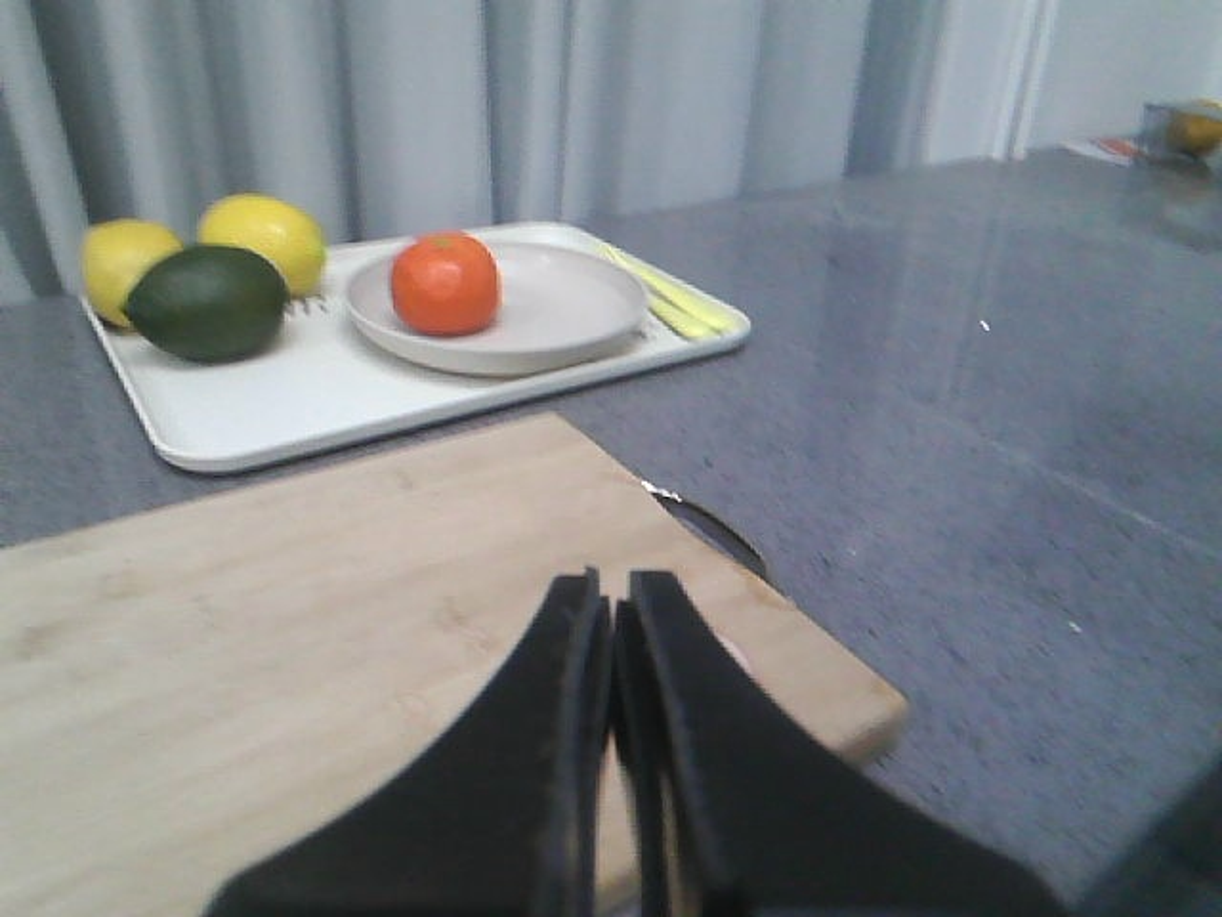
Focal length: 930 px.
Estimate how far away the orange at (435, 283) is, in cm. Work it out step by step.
Physical span ~ 6.6 cm
Edge pixels: (392, 283), (499, 283)
Span in pixels = 499 - 392 = 107 px
Depth = focal length * physical span / span in pixels = 930 * 6.6 / 107 = 57.4 cm
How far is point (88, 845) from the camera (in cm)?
26.1
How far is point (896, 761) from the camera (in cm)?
32.4
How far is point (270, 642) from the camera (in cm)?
33.5
